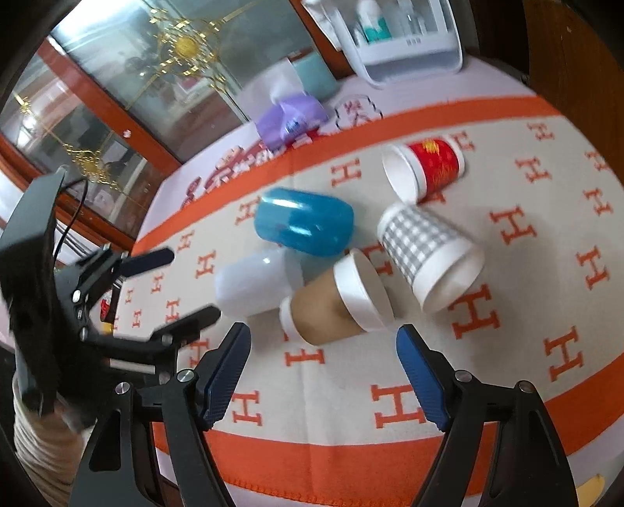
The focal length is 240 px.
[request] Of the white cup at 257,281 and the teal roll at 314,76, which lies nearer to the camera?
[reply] The white cup, I think.
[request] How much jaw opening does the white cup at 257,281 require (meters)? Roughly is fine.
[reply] My estimate is 0.07 meters.
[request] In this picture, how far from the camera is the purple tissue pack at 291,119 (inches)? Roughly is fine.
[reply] About 16 inches from the camera.
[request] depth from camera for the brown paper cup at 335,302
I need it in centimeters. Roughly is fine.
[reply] That's 19 centimeters.
